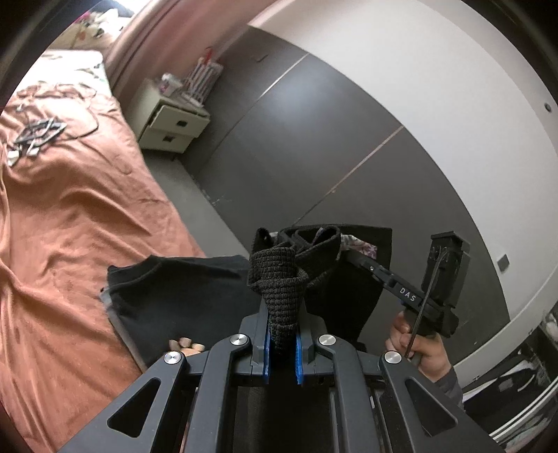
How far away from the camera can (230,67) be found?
43.31 inches

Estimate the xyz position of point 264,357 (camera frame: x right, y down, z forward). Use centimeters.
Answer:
(-0.6, 4.4, 7.4)

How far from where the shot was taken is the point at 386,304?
1.082m

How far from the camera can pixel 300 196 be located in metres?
1.150

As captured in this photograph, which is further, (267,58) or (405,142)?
(267,58)

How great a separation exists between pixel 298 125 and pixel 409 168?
0.638m

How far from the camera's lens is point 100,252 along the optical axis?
241 millimetres

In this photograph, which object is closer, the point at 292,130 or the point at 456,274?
the point at 456,274

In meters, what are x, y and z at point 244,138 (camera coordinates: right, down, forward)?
(-0.215, -0.622, 1.185)

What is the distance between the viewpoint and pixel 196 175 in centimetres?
135.6

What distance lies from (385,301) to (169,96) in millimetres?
1677

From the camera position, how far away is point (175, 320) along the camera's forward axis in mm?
217

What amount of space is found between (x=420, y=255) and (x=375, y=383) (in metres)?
1.162

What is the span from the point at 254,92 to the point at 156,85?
0.612m

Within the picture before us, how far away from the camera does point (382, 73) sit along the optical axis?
0.821 m

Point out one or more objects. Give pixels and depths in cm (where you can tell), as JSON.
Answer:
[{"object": "black knit garment", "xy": [279, 275], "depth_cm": 9.0}, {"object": "bed", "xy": [70, 209]}]

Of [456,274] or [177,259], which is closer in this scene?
[456,274]

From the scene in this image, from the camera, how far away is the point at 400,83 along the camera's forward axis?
0.799 m
